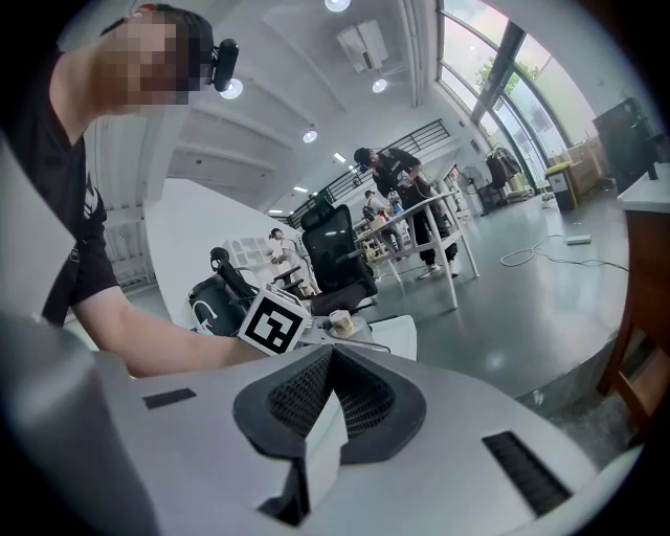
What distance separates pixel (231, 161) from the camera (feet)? 16.0 ft.
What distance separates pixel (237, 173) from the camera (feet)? 18.2 ft.
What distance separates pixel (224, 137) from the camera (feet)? 12.5 ft.
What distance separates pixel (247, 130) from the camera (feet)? 13.3 ft.
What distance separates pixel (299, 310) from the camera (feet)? 0.6 ft.
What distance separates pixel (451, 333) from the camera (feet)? 2.4 ft.
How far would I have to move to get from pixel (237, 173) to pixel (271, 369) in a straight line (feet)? 26.0 ft.
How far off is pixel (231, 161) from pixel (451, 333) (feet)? 25.1 ft.
